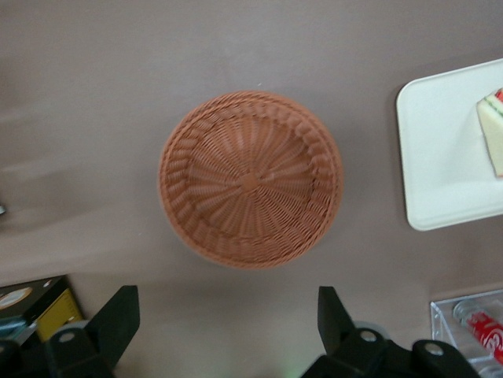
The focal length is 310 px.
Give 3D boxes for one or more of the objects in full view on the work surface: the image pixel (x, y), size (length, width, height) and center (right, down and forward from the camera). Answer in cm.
brown wicker basket: [250, 179]; [28.2, 27.8, 5.8]; [0.0, -1.0, 50.8] cm

